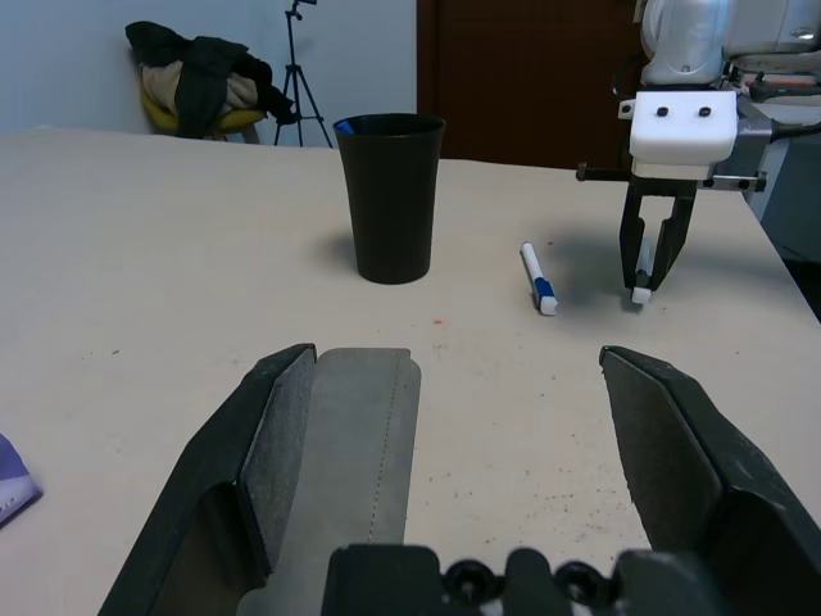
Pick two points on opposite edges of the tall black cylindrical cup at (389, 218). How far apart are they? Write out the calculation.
Actual size: about 13.0 cm
Endpoints: (389, 114), (389, 282)
Apparent size = 282 - 114 = 168 px
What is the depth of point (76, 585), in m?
0.19
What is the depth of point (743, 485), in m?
0.07
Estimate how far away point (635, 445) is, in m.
0.10
